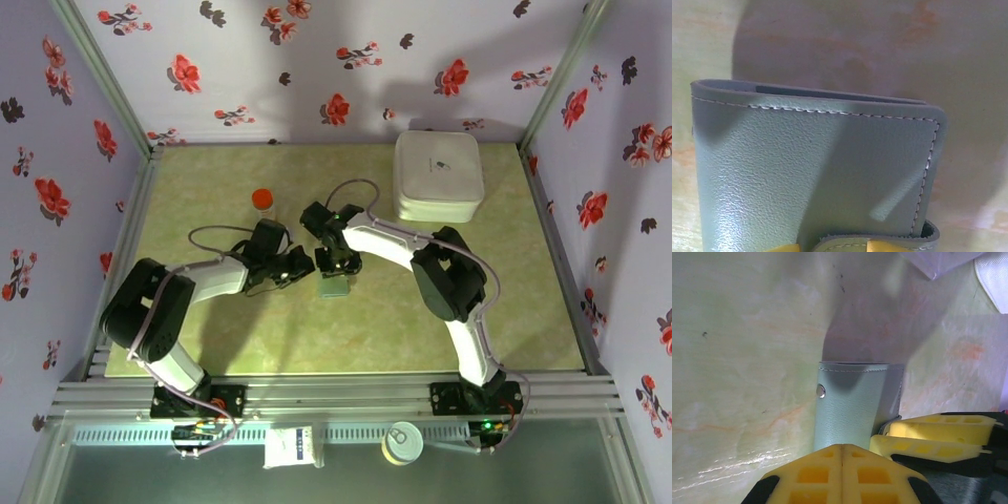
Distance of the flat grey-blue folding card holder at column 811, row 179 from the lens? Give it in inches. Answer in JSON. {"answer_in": 3.2}
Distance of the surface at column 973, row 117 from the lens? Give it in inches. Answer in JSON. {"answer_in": 3.9}
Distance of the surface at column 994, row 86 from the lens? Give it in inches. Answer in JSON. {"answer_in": 3.7}
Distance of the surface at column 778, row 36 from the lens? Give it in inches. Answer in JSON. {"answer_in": 3.6}
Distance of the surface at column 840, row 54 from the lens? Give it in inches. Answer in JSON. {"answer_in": 3.7}
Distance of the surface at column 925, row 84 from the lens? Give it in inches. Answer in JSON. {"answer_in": 3.8}
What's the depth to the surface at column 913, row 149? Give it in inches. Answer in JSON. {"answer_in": 3.2}
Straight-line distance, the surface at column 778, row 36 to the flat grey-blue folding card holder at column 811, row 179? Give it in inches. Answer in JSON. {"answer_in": 1.8}
